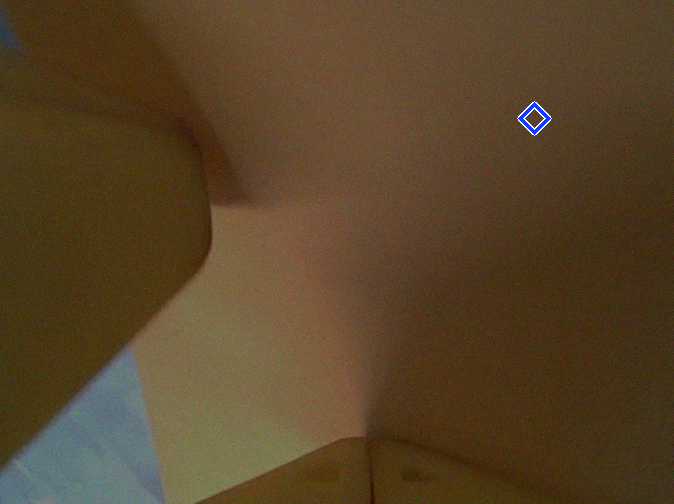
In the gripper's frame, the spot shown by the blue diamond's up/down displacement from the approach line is 55 millimetres up.
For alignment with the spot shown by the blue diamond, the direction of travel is right.
